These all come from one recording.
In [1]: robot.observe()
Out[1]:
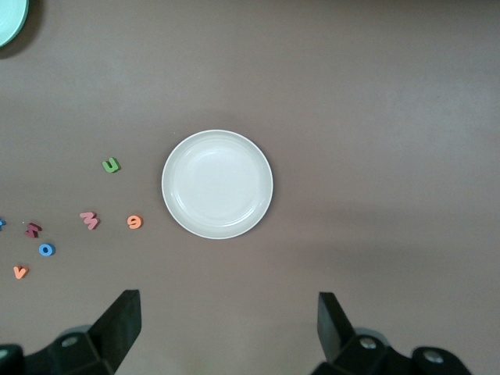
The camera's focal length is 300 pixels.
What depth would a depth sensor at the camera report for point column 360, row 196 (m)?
approx. 0.571 m
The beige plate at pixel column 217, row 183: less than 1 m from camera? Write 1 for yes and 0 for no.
1
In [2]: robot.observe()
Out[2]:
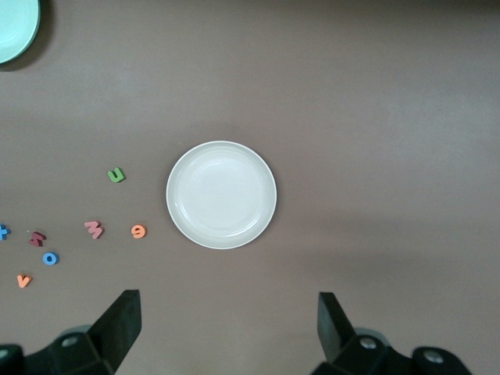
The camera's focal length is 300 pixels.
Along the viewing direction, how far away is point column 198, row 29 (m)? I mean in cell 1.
approx. 0.519 m
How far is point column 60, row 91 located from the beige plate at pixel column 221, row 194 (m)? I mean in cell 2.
approx. 0.347 m
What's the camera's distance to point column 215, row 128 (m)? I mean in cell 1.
approx. 0.548 m
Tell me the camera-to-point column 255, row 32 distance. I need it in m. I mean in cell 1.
approx. 0.521 m
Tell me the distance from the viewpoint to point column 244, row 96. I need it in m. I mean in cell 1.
approx. 0.539 m
